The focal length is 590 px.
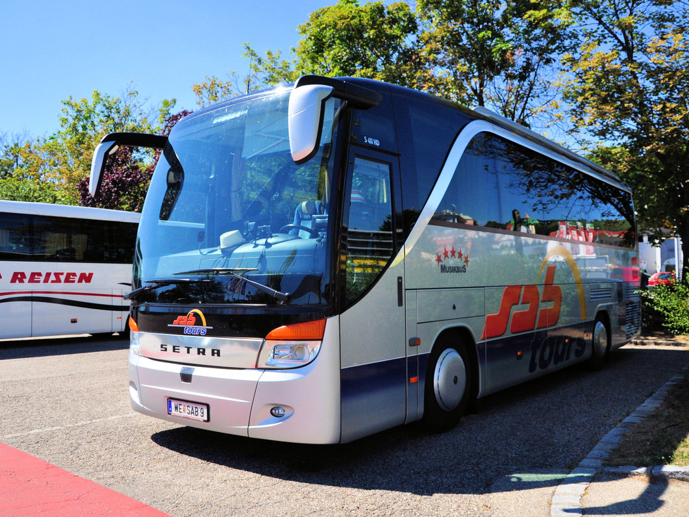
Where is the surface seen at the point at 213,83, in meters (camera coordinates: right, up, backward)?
(-5.96, 7.99, -26.74)

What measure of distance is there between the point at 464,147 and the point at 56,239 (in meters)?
11.2

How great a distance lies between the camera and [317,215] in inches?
182

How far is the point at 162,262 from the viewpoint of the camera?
210 inches

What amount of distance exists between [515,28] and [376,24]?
5021 millimetres

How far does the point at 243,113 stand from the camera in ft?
17.6

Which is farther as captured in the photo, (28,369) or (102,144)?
(28,369)

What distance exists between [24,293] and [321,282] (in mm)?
11512

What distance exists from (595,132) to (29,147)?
3819 cm

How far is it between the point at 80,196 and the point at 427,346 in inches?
941

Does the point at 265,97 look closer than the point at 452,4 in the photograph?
Yes

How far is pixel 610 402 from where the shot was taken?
24.9 ft

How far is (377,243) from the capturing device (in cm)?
503

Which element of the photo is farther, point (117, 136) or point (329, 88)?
point (117, 136)

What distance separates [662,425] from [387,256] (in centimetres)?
360

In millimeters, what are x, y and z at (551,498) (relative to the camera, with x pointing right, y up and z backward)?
(1508, -1746, -4268)

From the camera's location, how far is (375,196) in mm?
5067

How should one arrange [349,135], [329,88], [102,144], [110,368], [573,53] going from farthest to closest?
[573,53] → [110,368] → [102,144] → [349,135] → [329,88]

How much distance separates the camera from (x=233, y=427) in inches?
182

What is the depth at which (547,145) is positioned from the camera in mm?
8786

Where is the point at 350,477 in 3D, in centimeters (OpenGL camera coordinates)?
(5, -175, -469)

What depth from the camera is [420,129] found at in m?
5.78

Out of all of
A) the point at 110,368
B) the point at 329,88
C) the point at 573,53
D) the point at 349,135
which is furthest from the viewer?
the point at 573,53
